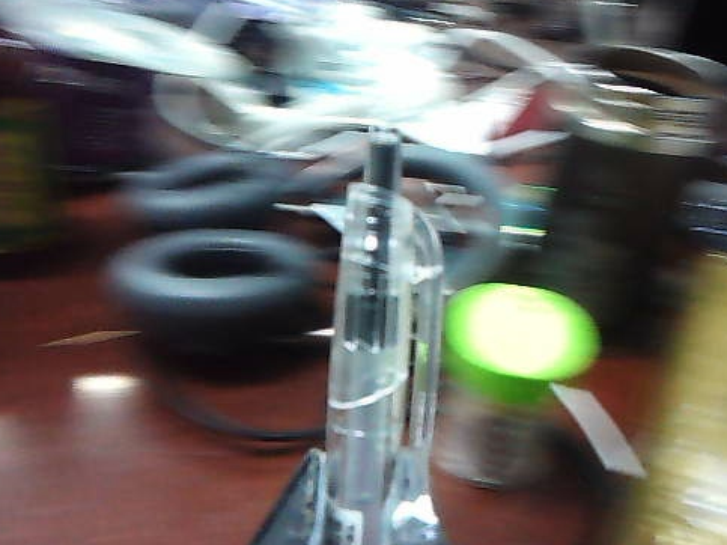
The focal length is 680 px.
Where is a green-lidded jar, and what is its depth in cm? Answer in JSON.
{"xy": [518, 339], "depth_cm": 27.4}
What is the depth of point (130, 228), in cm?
44.8
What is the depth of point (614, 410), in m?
0.351
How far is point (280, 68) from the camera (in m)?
0.586
